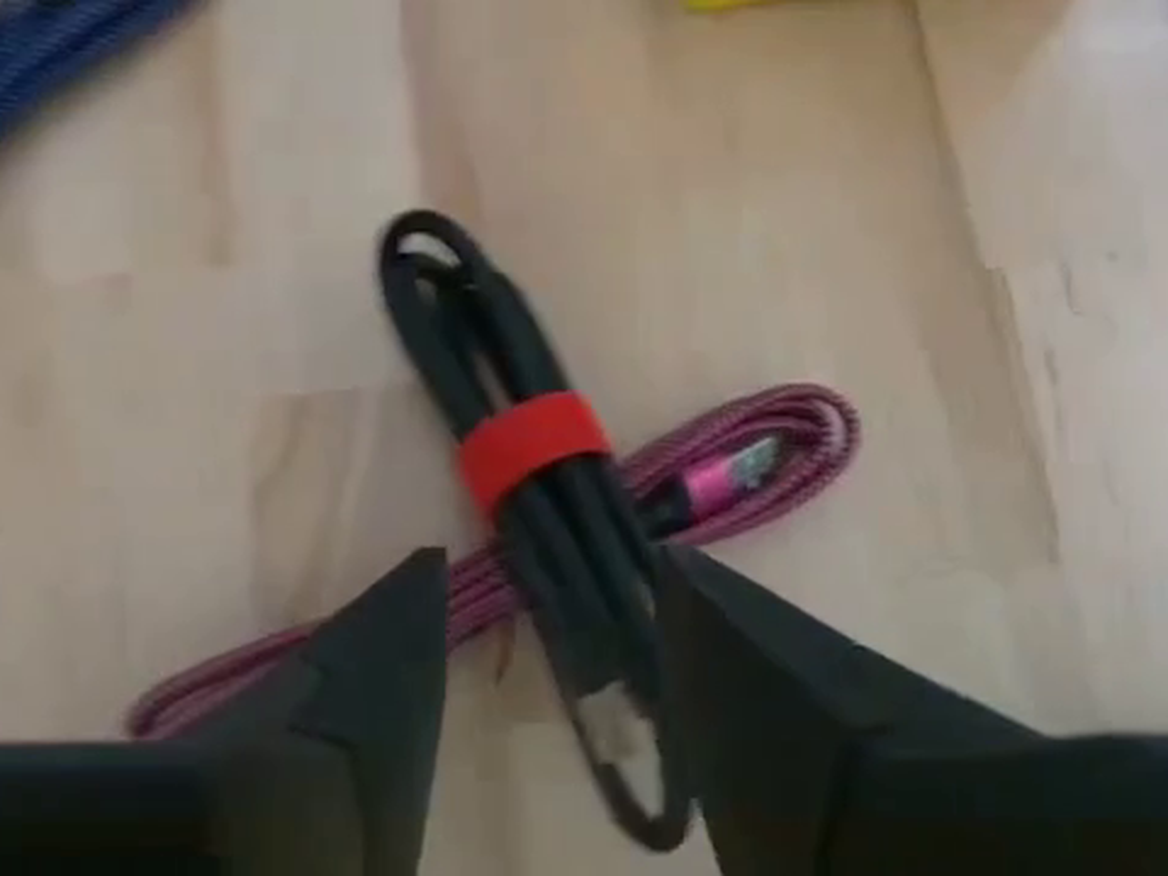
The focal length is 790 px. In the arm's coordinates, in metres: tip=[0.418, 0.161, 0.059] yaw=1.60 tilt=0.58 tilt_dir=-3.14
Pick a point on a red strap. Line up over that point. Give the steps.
Red strap: at (541, 434)
Where the gripper would land: (539, 587)
Gap right in the image ≈ 0.001 m
Gap up in the image ≈ 0.027 m
Image right, in the arm's axes = (cos(yaw), sin(yaw)) = (cos(1.60), sin(1.60)) = (-0.029, 1.000)
Image up, in the arm's axes = (-sin(yaw), cos(yaw)) = (-1.000, -0.029)
Move = gap right · image right + gap up · image up = 0.001 · (-0.029, 1.000) + 0.027 · (-1.000, -0.029) = (-0.027, 0.000) m
Goal = tip + move = (0.418, 0.161) + (-0.027, 0.000) = (0.391, 0.161) m
Distance to move = √((-0.027)² + 0.000²) = 0.027 m
Already lined up (within 0.02 m)? 0.027 ≥ 0.02, so no
